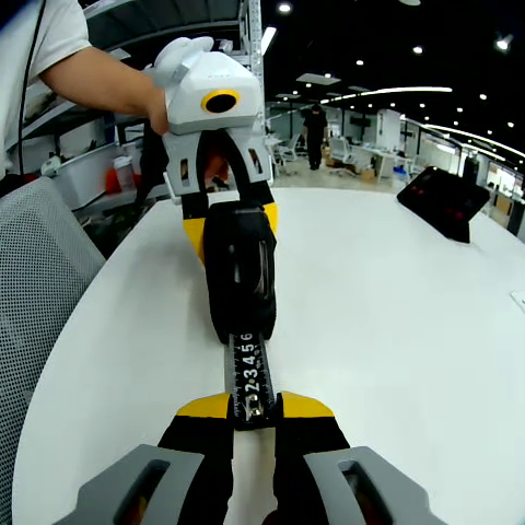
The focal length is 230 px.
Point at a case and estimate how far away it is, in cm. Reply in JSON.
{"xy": [238, 268], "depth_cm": 14.0}
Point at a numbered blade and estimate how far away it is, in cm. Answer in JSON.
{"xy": [249, 365], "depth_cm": 13.0}
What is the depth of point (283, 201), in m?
0.432
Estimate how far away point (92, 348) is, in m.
0.154
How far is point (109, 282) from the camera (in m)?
0.233
